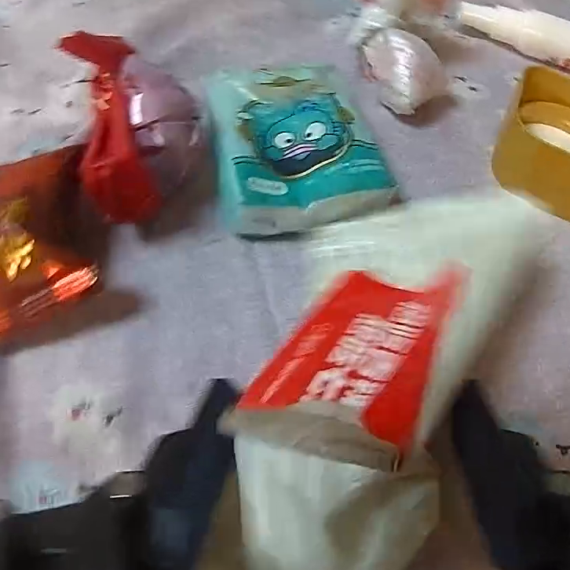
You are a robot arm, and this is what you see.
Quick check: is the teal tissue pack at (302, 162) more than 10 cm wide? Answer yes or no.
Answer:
No.
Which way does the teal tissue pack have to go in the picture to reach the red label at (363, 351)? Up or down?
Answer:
down
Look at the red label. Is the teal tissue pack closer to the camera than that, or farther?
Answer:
farther
